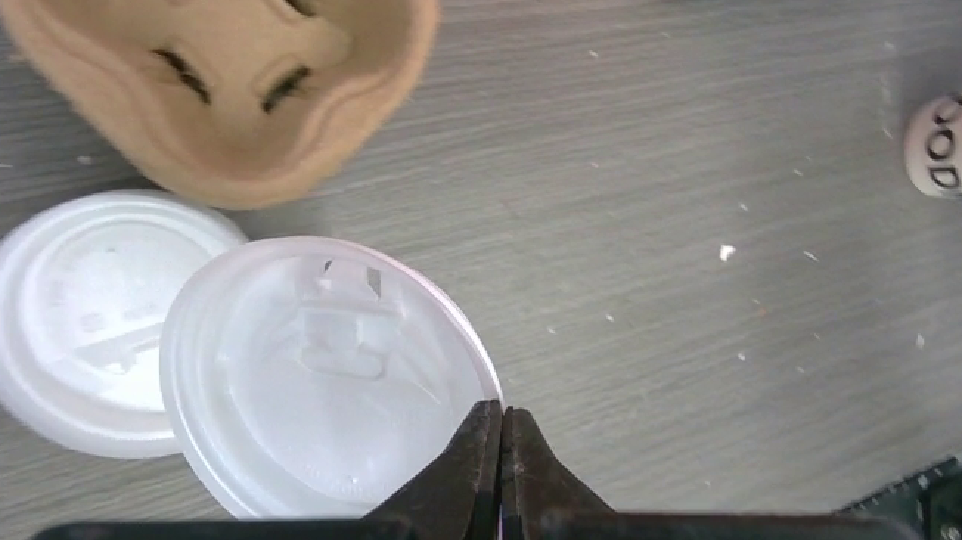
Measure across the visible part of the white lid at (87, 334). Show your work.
Actual size ≈ 8.8 cm
Opposite edges: (53, 440), (134, 190)
Apparent size = √((134 - 53)² + (440 - 190)²) = 263 px
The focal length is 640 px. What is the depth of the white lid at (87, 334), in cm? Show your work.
Depth = focal length · actual size / apparent size = 640 · 8.8 / 263 = 21.4 cm
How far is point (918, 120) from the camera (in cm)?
40.1
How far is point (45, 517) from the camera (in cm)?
24.9
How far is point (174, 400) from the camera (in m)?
0.157
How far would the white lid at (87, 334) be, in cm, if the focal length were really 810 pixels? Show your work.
Depth = focal length · actual size / apparent size = 810 · 8.8 / 263 = 27.1 cm
